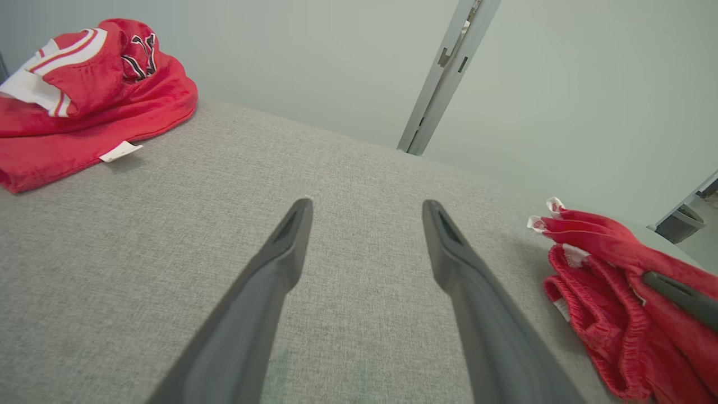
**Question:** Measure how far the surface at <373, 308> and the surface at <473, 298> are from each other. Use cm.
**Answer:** About 13.9 cm

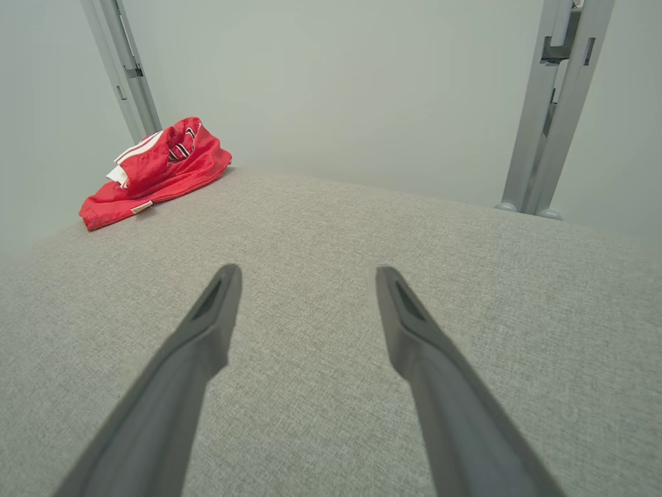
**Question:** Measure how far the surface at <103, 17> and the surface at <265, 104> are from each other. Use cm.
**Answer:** About 48.4 cm

